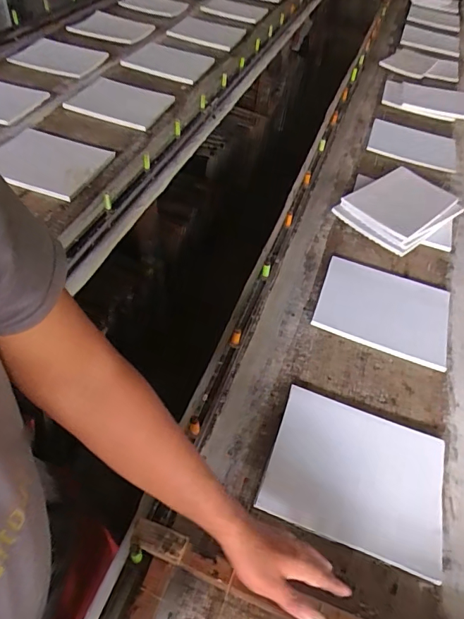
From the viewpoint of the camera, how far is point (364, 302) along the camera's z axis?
3.022 ft

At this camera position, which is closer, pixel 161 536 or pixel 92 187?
pixel 161 536

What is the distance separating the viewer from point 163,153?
1.144 metres

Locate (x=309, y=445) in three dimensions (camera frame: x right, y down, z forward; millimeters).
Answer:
(126, 221, 711)

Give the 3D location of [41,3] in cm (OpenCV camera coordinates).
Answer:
(-66.4, -106.4, 151.9)

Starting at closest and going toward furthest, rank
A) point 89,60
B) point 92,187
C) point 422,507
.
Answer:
point 422,507, point 92,187, point 89,60

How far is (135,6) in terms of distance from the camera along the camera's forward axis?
5.107 ft

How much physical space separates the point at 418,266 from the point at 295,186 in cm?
36.5

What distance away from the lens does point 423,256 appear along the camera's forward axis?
1.029 meters

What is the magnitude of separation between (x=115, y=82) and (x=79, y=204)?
0.548 m

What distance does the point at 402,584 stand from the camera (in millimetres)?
594

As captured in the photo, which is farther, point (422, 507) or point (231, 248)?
point (231, 248)

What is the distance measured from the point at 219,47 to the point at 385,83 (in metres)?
0.604

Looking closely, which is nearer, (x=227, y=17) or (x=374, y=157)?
(x=374, y=157)

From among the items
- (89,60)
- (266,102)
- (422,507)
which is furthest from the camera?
(266,102)

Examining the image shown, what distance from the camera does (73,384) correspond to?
0.408 metres

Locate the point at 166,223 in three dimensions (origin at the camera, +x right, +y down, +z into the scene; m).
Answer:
(-0.237, -0.308, 1.569)

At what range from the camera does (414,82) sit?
5.127ft

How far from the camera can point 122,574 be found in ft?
1.840

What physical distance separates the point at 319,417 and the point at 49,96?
1.114 m

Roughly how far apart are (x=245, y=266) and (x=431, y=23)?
1479mm

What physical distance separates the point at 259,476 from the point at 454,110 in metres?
1.416

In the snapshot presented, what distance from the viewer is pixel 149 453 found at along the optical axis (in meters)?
0.459
